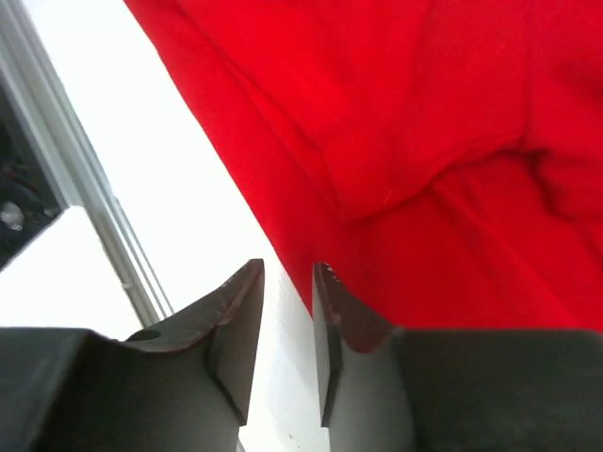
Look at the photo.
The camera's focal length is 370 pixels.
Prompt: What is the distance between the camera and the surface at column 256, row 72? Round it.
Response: I'd say 18 cm.

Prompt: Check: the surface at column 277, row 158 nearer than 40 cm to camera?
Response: Yes

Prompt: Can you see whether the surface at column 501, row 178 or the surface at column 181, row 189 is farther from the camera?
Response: The surface at column 181, row 189 is the more distant one.

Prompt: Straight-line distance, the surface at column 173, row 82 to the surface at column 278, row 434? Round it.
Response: That's roughly 21 cm.

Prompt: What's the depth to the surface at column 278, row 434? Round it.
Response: The depth is 21 cm.

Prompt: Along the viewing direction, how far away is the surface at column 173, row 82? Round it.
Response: I'd say 20 cm.

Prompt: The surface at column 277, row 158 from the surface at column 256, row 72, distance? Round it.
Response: About 4 cm, straight-line.

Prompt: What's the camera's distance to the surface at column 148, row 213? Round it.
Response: Its depth is about 23 cm.

